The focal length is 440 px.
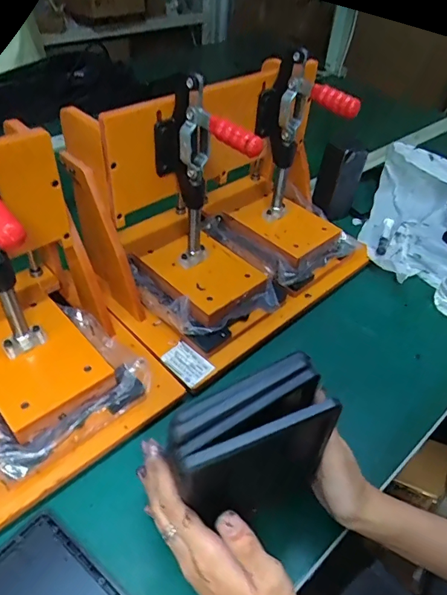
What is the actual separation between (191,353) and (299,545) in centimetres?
22.1

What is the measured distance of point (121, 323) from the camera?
1.752 ft

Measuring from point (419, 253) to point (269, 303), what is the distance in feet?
0.898

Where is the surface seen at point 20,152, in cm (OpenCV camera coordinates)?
(-17.1, -12.2, 36.9)

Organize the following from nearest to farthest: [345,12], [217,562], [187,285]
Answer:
[217,562]
[187,285]
[345,12]

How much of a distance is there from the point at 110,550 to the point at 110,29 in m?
2.695

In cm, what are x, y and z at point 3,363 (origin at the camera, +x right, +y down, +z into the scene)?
(-21.4, 6.4, 42.6)

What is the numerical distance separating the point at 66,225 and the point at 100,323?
120 millimetres

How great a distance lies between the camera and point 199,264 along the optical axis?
21.83 inches

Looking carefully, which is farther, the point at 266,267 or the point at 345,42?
the point at 345,42

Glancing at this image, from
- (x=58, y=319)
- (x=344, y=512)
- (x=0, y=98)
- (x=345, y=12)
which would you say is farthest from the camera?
(x=345, y=12)

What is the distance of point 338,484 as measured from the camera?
1.149ft

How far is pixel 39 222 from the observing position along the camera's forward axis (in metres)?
0.415

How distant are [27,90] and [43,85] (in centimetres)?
4.7

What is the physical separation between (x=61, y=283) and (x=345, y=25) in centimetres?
116.7

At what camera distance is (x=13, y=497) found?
1.253ft

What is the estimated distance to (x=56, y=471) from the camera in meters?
0.400

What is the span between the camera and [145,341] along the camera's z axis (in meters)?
0.517

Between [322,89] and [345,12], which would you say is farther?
[345,12]

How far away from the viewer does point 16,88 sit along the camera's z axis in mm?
1044

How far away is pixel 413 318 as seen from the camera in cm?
60.3

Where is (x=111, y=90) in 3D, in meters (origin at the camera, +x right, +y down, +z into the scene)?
(-0.285, -0.527, 1.114)

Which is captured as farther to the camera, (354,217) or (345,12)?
(345,12)
